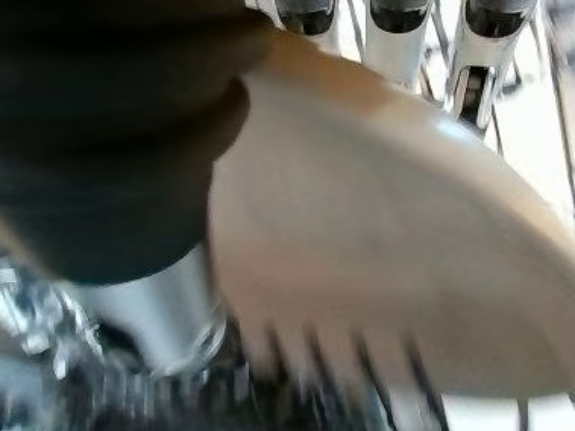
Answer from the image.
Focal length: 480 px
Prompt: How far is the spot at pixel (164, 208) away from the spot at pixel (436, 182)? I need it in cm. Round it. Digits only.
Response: 7

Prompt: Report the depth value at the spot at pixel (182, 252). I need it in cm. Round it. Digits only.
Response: 9

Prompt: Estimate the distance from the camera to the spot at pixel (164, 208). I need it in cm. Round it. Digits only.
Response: 8

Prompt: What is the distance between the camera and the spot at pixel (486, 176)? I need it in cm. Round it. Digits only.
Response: 11

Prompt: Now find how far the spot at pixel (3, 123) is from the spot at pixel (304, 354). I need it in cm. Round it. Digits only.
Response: 14

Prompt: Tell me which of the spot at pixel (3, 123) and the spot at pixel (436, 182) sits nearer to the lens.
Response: spot at pixel (3, 123)

